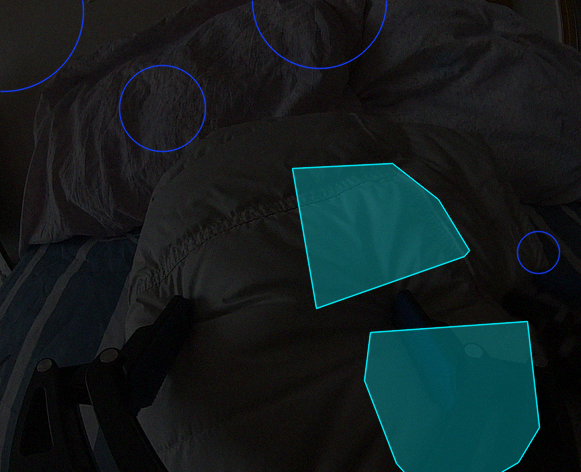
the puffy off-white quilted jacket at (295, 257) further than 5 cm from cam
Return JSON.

{"answer": true}

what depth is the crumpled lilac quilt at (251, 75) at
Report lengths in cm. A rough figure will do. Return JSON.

{"answer_cm": 25}

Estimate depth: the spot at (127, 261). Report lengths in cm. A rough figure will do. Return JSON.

{"answer_cm": 28}

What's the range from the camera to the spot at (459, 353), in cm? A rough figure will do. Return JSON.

{"answer_cm": 7}

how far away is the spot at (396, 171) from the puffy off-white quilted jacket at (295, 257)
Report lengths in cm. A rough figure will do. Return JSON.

{"answer_cm": 8}

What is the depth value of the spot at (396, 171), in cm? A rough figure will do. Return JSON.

{"answer_cm": 14}

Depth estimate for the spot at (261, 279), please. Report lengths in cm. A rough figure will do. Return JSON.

{"answer_cm": 11}

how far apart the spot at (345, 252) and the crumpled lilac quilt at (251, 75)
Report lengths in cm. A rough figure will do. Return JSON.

{"answer_cm": 24}

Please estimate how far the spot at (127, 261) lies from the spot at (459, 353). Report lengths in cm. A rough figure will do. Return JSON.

{"answer_cm": 33}

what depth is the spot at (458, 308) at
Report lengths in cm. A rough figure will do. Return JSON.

{"answer_cm": 11}

